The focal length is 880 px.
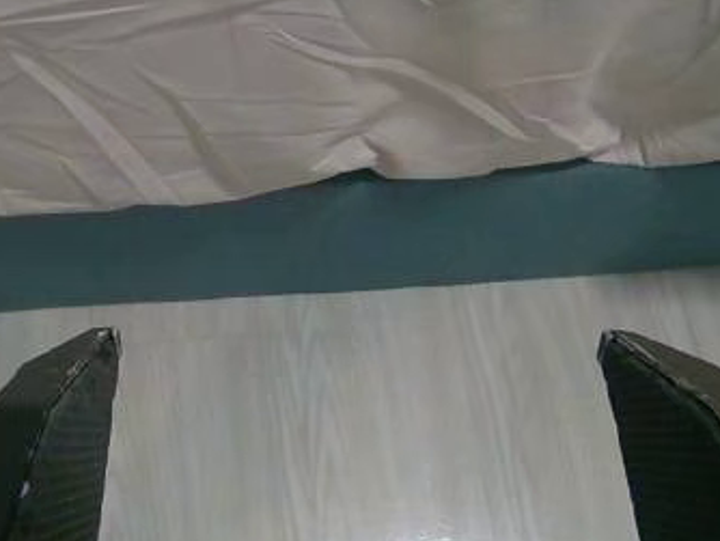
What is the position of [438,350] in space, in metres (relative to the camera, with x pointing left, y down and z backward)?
(-0.072, 0.073, -0.822)

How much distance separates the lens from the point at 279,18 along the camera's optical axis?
48.8 centimetres

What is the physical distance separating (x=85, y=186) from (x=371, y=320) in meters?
0.33

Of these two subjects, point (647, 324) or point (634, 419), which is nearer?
point (634, 419)

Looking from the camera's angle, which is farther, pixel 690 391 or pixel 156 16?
pixel 156 16

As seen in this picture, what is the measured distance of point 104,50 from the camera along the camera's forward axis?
19.27 inches

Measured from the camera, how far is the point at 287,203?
66.0 cm

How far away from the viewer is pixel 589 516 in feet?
2.52

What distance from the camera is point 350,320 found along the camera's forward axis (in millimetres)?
825

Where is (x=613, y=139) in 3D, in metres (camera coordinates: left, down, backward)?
(-0.179, -0.093, -0.640)

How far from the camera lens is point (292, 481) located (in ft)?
2.47

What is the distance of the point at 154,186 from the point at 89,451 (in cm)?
51.1

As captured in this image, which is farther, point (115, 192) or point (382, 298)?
point (382, 298)

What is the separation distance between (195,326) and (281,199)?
20.7 cm

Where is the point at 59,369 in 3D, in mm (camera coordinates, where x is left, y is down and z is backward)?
(33, 11, -96)

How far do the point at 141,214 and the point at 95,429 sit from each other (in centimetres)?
57.0

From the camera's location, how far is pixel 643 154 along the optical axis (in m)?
0.66

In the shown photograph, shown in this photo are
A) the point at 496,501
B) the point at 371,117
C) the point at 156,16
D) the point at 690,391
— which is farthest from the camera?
the point at 496,501

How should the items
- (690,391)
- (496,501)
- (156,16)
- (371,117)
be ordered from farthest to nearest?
(496,501) → (371,117) → (156,16) → (690,391)

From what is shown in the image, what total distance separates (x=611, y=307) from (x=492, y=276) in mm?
120

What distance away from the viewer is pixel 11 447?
0.08m

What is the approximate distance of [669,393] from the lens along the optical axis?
0.10m

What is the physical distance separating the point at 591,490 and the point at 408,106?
39.8 centimetres
